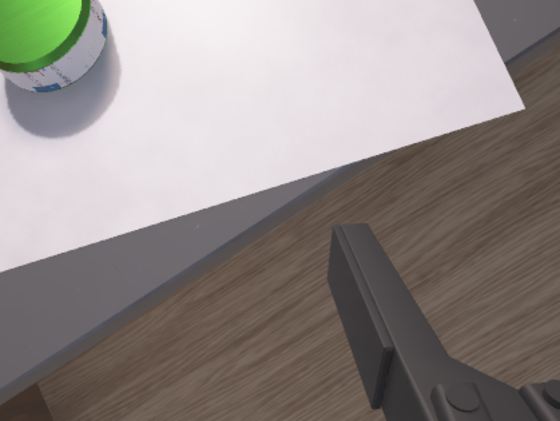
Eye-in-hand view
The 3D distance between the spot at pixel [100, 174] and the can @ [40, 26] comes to 10 centimeters.
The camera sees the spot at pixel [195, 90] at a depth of 33 centimeters.
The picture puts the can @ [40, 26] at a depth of 31 centimeters.
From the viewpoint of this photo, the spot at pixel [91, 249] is 31 centimeters away.
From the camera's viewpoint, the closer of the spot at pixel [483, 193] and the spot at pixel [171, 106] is the spot at pixel [171, 106].
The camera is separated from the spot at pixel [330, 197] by 104 centimeters.
